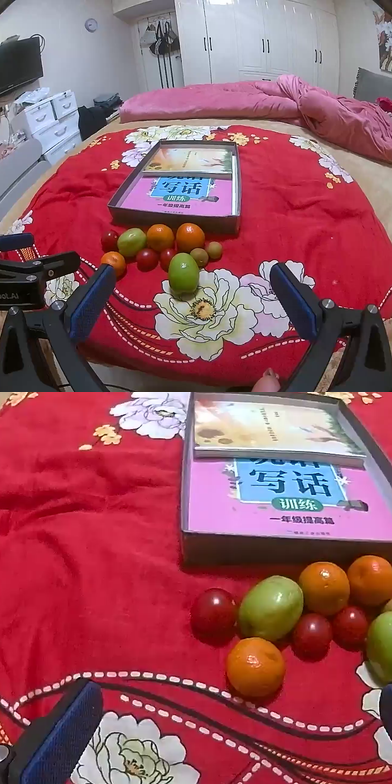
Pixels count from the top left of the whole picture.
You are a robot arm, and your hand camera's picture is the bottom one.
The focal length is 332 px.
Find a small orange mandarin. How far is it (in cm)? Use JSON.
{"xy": [255, 667], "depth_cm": 20.2}
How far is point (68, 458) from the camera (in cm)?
31.1
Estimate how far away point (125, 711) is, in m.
0.194
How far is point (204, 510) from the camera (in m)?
0.295
